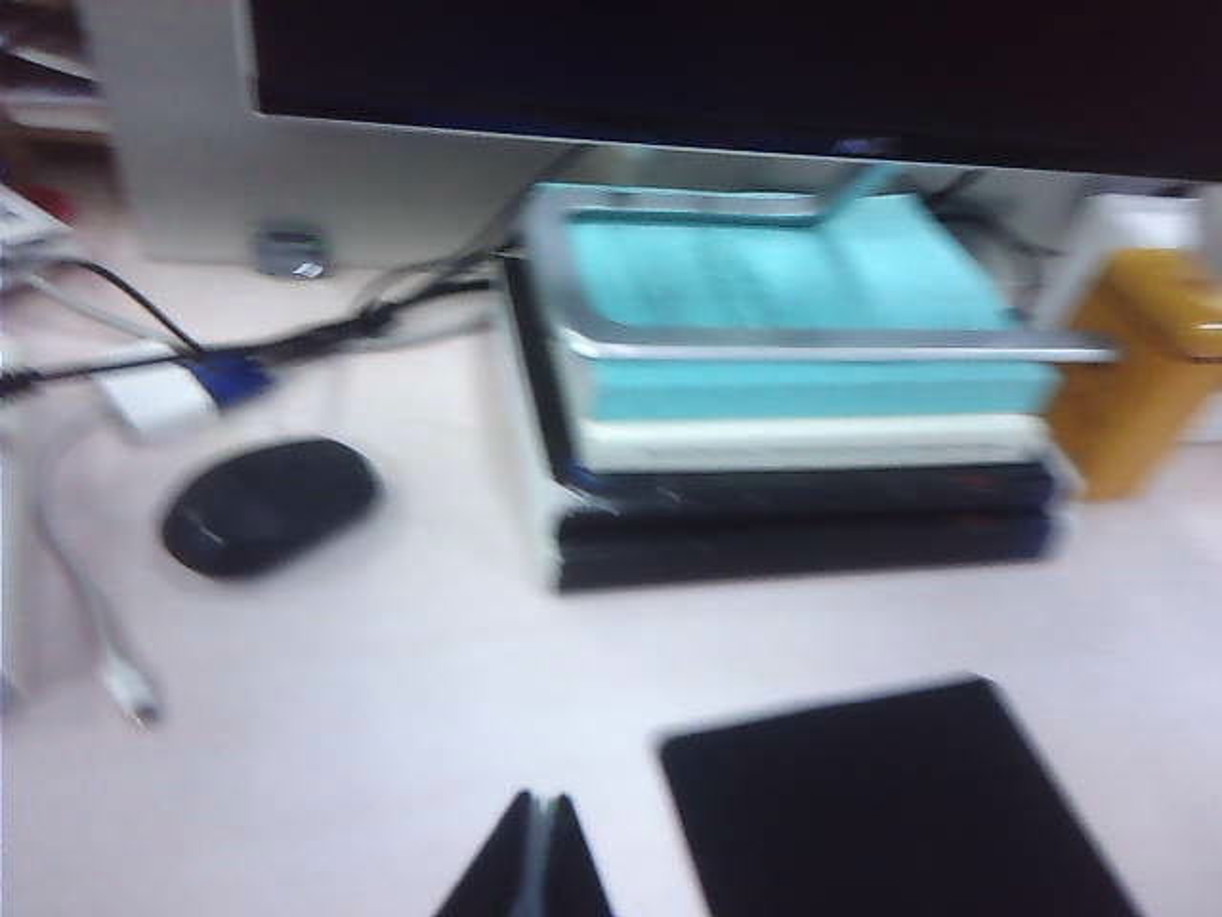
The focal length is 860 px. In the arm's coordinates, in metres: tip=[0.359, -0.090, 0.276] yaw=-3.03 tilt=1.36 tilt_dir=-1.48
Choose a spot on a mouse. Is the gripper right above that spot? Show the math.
Mouse: pixel (270, 501)
Spot straight below the gripper: below the image
Error right in the image ≈ -0.131 m
Error up in the image ≈ 0.236 m
Image right, in the arm's axes = (cos(yaw), sin(yaw)) = (cos(-3.03), sin(-3.03)) = (-0.994, -0.111)
Image up, in the arm's axes = (-sin(yaw), cos(yaw)) = (0.111, -0.994)
Move = error right × image right + error up × image up = -0.131 × (-0.994, -0.111) + 0.236 × (0.111, -0.994) = (0.156, -0.220) m
Target = tip + move = (0.359, -0.090) + (0.156, -0.220) = (0.515, -0.310) m
Distance to move = √(0.156² + (-0.220)²) = 0.270 m
Lined up (within 0.02 m)? 0.270 ≥ 0.02, so no
